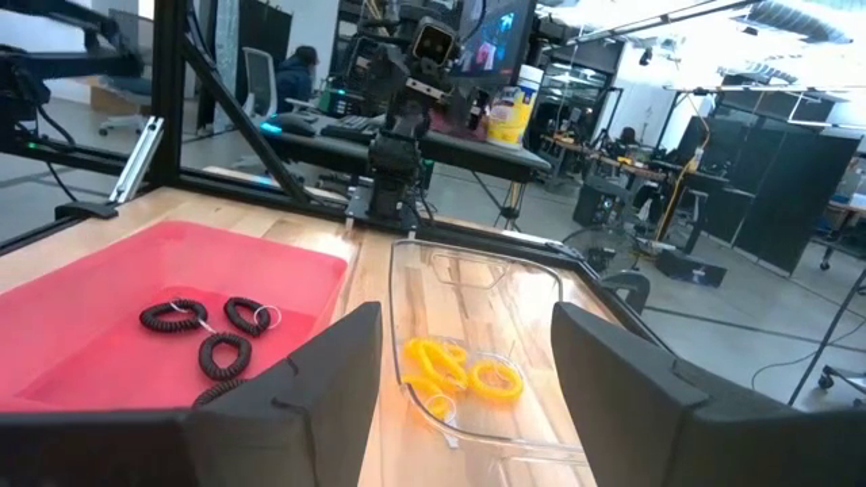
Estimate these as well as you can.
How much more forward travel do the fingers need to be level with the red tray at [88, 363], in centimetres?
17.0
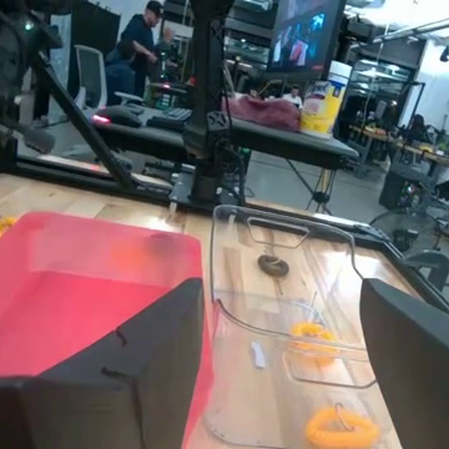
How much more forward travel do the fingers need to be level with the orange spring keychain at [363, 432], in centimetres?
14.4
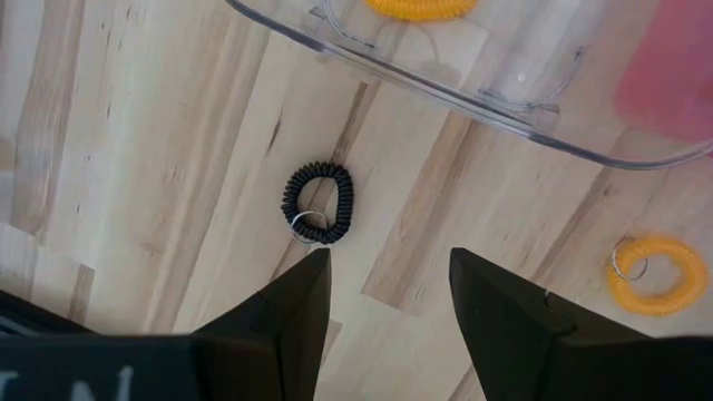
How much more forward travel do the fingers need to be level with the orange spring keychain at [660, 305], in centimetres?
8.9
